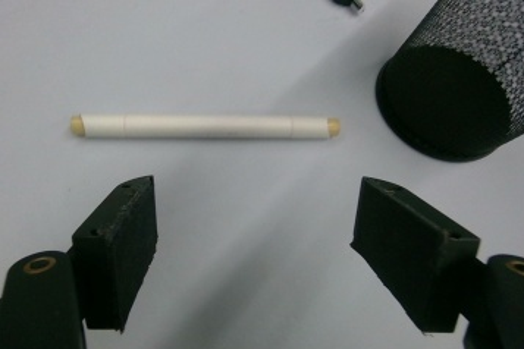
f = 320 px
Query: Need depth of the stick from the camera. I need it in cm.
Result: 17.3 cm
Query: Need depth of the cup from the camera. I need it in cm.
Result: 15.7 cm
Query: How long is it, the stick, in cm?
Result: 14.7 cm
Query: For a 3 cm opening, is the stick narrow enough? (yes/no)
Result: Yes
